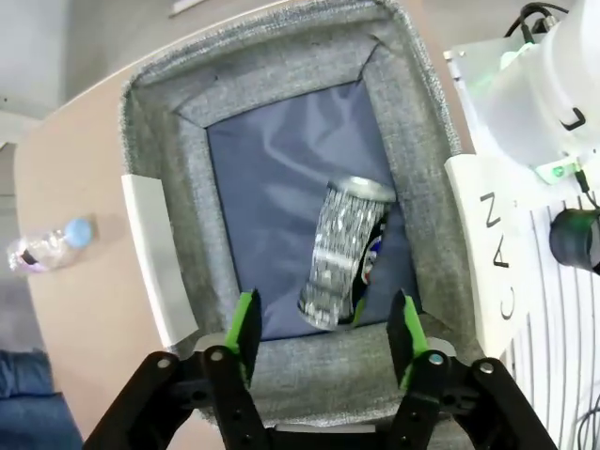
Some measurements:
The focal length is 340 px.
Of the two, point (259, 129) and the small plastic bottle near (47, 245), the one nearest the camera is point (259, 129).
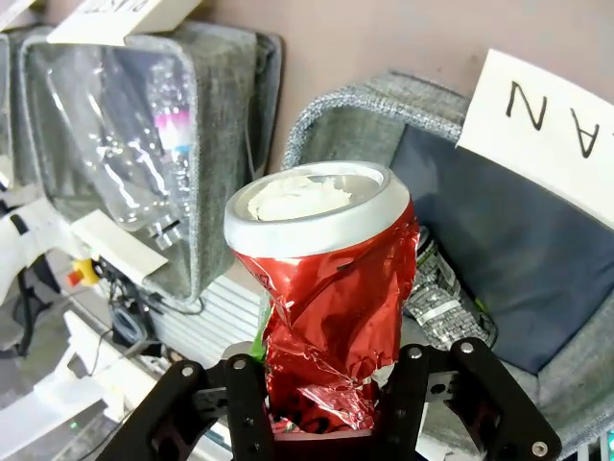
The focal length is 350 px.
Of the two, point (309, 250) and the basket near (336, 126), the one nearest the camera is point (309, 250).
